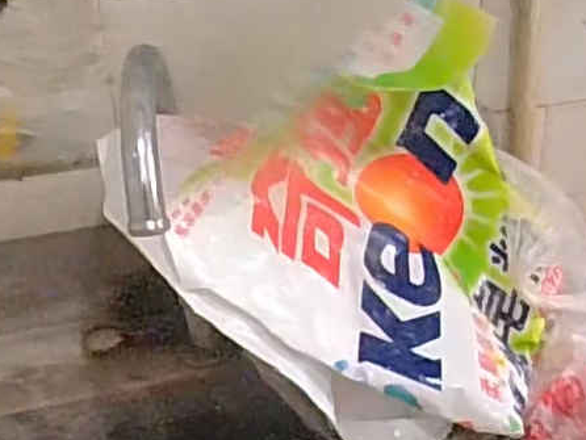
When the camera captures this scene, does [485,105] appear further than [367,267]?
Yes

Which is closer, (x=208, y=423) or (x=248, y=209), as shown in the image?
(x=248, y=209)

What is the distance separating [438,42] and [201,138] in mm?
174

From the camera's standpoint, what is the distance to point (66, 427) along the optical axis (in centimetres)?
63.2

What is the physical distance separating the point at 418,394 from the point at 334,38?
267 mm

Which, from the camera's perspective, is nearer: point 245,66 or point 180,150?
point 180,150

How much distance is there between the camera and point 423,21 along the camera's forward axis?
564 millimetres

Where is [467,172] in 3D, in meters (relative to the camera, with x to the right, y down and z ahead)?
(0.130, -0.035, 0.606)

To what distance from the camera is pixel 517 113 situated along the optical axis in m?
0.709

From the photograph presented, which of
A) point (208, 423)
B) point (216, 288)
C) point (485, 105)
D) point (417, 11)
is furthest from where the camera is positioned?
point (485, 105)

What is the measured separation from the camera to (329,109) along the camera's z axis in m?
0.577

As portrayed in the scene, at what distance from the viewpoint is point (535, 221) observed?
0.606 meters

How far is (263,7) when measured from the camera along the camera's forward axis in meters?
0.611

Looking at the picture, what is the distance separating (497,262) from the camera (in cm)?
61.1

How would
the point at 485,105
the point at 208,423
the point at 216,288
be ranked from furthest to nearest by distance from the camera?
the point at 485,105 → the point at 208,423 → the point at 216,288

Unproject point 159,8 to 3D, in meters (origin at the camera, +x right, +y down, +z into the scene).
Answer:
(-0.096, -0.154, 0.609)

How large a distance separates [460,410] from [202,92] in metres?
0.298

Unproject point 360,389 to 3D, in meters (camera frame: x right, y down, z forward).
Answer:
(0.044, 0.109, 0.529)

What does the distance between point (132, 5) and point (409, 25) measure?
0.660ft

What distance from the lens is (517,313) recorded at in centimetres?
59.8

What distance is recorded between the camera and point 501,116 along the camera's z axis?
71.2cm

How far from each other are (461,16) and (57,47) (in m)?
0.291

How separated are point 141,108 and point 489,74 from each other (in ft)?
1.225
